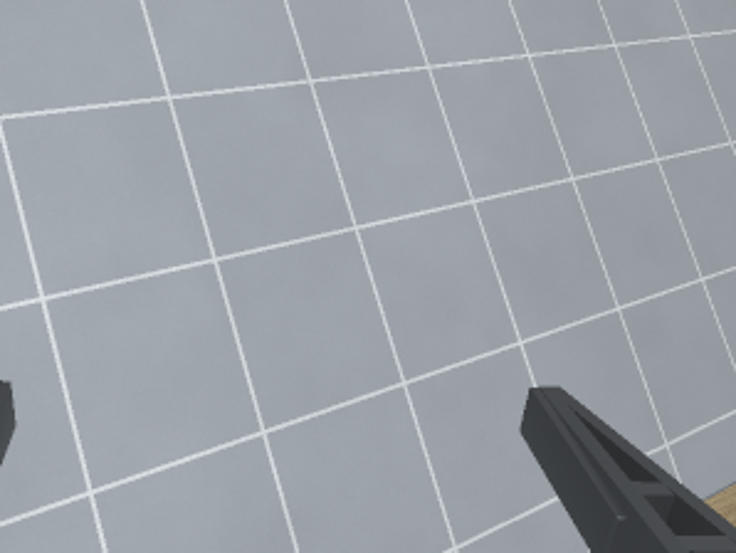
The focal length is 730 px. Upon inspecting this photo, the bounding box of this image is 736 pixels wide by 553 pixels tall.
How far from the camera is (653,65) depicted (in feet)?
1.11

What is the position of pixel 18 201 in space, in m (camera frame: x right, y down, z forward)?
(-0.092, -0.020, 0.178)

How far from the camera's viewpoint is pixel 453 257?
25.7cm

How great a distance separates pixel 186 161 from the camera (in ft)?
0.68

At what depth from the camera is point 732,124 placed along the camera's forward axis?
1.181 ft

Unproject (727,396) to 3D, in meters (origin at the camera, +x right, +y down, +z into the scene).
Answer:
(0.133, 0.045, 0.318)

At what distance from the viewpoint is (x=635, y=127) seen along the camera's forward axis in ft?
1.06

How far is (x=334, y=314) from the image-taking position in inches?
8.90

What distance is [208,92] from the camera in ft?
0.71

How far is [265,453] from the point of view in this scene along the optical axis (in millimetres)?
205

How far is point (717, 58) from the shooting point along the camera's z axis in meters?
0.37
